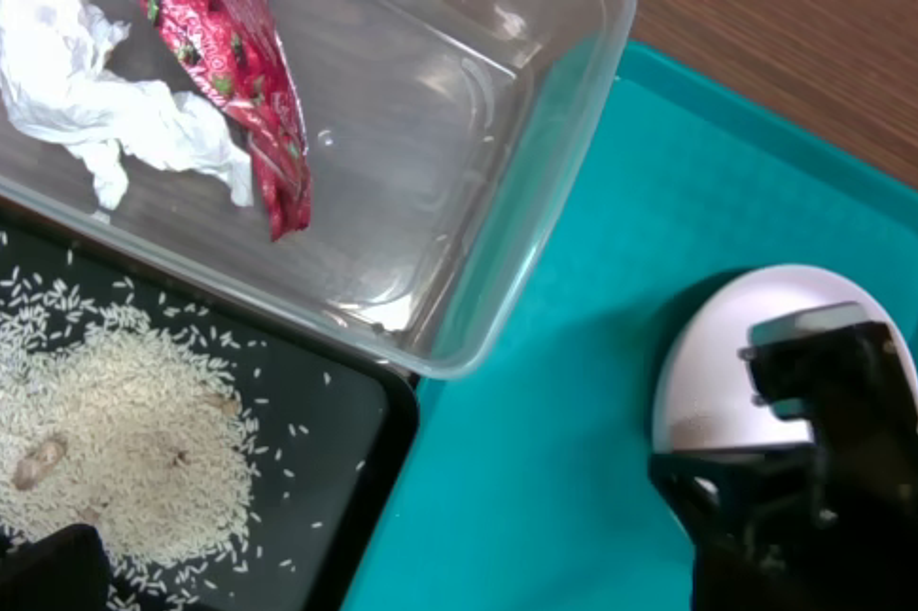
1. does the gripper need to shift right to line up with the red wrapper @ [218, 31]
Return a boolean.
False
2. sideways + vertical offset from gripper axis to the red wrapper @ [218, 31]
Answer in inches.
The in-plane displacement from the gripper axis to the red wrapper @ [218, 31] amounts to 3.4 inches left and 3.0 inches up.
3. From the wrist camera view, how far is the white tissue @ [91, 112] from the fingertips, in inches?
roughly 10.2 inches
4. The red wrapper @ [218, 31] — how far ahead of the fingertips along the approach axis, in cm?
Around 24.5 centimetres forward.
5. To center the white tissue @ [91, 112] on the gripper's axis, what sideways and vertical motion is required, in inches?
Move the gripper 5.4 inches left and 1.8 inches up.
